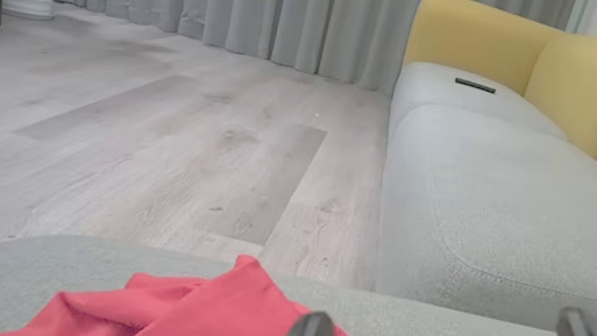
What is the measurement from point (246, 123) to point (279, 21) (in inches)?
65.15

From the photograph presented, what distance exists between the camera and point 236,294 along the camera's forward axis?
27.8 centimetres

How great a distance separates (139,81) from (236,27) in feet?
4.630

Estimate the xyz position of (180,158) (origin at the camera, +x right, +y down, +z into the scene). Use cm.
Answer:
(-32.4, -1.8, 179.7)

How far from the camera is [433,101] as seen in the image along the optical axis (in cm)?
170.1

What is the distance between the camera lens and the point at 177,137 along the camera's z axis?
1.986m

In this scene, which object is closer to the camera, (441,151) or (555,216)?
(555,216)

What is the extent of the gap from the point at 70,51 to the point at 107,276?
253.9 cm

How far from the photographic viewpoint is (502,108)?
177.6cm

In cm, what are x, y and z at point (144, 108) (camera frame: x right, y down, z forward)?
(-50.8, -19.0, 221.2)

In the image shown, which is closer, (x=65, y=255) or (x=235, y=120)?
(x=65, y=255)

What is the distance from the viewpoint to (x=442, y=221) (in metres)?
0.770

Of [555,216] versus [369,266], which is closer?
[555,216]

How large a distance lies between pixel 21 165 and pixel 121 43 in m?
1.815

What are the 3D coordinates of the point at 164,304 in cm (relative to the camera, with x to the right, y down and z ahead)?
(-6.3, 6.5, 28.6)

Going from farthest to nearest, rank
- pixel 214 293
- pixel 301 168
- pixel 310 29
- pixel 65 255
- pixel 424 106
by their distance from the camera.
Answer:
1. pixel 310 29
2. pixel 301 168
3. pixel 424 106
4. pixel 65 255
5. pixel 214 293

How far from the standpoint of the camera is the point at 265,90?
3040mm

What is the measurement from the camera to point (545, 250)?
0.686 m

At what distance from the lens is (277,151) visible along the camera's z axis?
2078 millimetres

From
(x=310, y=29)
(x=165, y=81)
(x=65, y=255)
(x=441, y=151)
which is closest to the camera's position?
(x=65, y=255)

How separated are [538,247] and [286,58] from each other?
10.795ft

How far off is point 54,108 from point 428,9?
1.732m

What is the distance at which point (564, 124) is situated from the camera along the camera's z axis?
2.002 m
